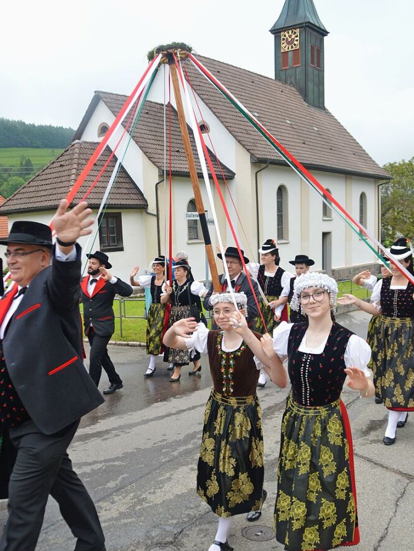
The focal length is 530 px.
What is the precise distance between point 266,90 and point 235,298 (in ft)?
88.3

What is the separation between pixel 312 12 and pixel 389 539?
34.8m

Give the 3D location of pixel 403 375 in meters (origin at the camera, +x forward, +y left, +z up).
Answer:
(5.54, -2.04, -1.04)

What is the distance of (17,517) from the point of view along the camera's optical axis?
281cm

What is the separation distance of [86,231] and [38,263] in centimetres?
63

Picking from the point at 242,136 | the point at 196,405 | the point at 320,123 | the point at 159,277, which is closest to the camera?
the point at 196,405

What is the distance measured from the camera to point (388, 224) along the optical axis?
4306cm

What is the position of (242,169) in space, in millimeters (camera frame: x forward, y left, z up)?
(22303, -1477, 4400)

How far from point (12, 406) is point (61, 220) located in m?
1.14

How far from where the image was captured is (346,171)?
27.9m

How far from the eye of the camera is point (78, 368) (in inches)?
120

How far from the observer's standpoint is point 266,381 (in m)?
7.75

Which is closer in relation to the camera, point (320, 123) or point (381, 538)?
point (381, 538)

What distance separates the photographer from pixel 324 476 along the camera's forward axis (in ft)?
9.88

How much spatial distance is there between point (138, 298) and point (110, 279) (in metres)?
12.1

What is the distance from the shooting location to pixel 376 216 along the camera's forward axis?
3273 cm

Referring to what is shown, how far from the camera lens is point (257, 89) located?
27.6 meters

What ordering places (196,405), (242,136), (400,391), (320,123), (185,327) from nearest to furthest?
(185,327) → (400,391) → (196,405) → (242,136) → (320,123)

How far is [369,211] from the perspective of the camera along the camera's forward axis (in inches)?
1256

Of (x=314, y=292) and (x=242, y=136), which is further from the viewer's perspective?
(x=242, y=136)

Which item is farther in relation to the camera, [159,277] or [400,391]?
[159,277]

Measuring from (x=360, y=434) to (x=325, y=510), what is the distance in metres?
2.71

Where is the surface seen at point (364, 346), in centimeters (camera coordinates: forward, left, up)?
(306, -91, -41)
